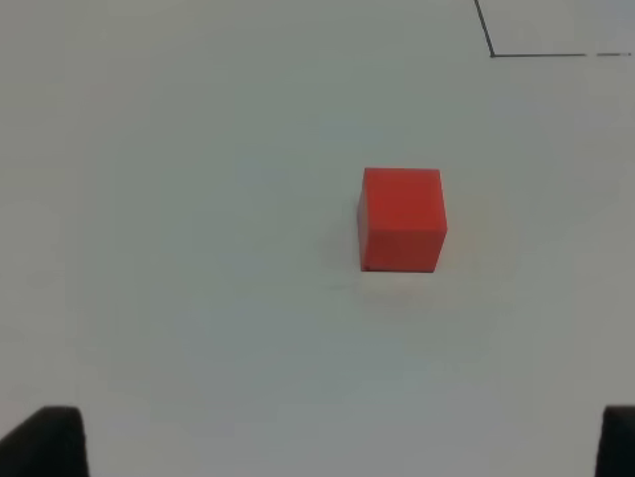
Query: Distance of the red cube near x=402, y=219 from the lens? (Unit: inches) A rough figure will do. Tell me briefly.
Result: Estimated at 15 inches.
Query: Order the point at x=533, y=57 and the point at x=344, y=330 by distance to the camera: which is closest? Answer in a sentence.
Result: The point at x=344, y=330 is the nearer one.
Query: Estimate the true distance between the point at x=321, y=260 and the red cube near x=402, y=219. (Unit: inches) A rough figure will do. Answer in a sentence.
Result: They're about 2 inches apart.
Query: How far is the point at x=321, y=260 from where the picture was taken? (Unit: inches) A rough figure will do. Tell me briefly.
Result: 16 inches from the camera.
